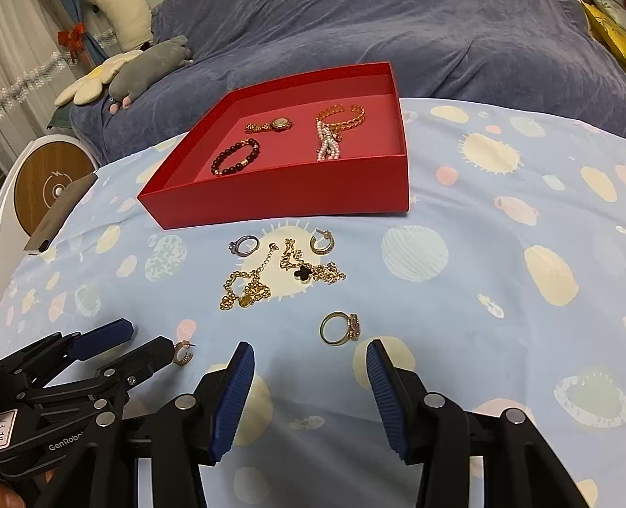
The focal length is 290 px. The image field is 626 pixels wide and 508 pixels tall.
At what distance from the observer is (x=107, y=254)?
0.28 meters

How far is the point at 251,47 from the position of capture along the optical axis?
885 millimetres

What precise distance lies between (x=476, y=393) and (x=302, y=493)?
0.10 meters

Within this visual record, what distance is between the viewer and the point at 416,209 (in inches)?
8.05

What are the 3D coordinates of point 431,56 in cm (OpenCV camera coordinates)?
(30.7, -52.0, 56.6)

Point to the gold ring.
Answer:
(339, 327)

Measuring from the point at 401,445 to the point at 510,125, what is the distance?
354 millimetres

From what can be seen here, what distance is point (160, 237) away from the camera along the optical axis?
264 mm

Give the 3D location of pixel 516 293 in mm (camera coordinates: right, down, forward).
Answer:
(128, 22, 144)

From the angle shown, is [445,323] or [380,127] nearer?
[445,323]

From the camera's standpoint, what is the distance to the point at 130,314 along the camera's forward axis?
21.0 cm

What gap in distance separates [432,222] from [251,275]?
5.42 inches

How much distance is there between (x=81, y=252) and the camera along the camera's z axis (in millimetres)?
304

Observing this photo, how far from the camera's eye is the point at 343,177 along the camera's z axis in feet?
0.61

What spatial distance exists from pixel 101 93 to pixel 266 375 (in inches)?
56.66

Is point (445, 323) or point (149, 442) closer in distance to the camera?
point (149, 442)

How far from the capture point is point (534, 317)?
5.19 inches

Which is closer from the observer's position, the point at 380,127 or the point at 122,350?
the point at 122,350
